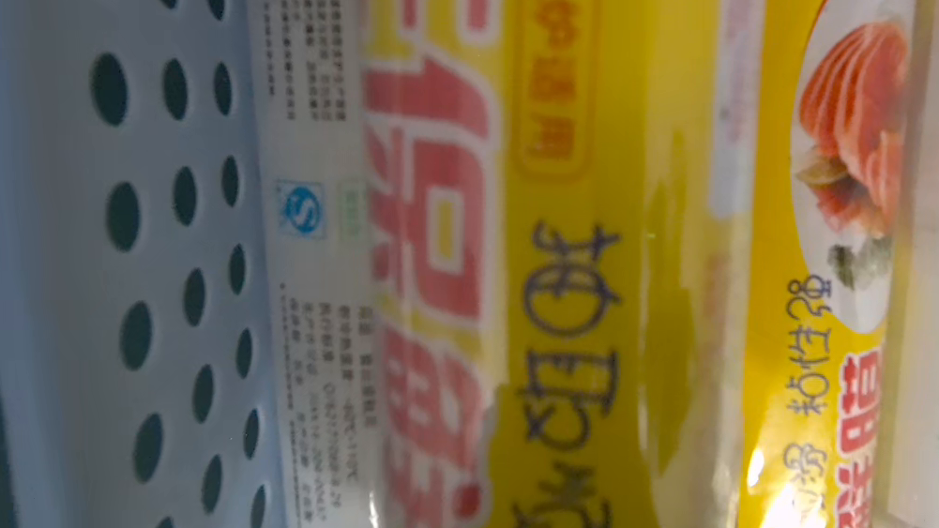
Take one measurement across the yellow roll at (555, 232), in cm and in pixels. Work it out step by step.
Physical size ≈ 3.7 cm
Endpoints: (371, 232), (744, 232)
Apparent size = 744 − 371 = 373 px
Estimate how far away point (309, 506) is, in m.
0.108
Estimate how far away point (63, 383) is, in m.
0.075
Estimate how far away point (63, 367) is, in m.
0.075
